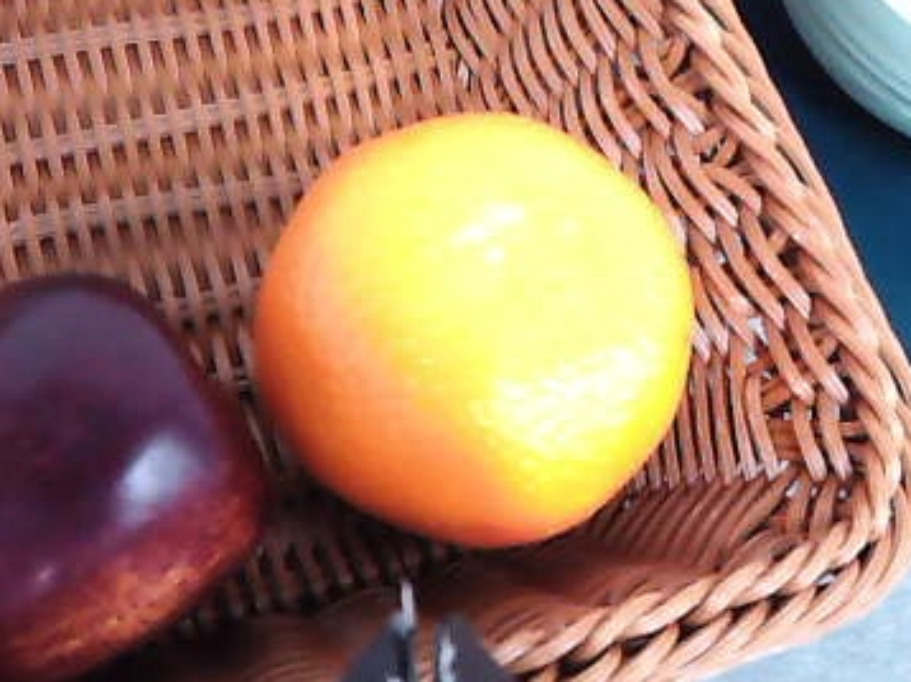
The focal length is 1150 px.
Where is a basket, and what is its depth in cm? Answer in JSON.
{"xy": [92, 59], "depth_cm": 25.5}
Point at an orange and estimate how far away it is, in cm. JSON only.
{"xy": [472, 316], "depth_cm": 18.0}
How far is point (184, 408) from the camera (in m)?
0.173
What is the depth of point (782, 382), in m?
0.206
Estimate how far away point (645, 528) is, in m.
0.220
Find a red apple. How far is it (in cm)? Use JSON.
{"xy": [36, 492], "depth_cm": 16.3}
